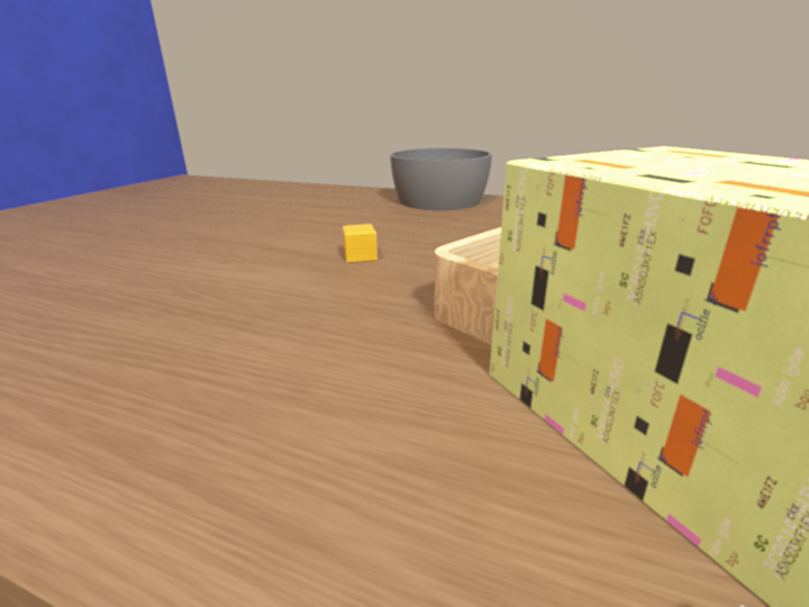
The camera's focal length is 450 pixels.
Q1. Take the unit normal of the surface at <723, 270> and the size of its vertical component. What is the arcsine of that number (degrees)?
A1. 0

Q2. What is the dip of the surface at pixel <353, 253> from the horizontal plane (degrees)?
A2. 90

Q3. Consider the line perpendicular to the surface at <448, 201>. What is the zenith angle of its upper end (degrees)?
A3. 72

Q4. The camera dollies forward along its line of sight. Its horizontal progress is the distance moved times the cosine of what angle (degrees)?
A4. 25

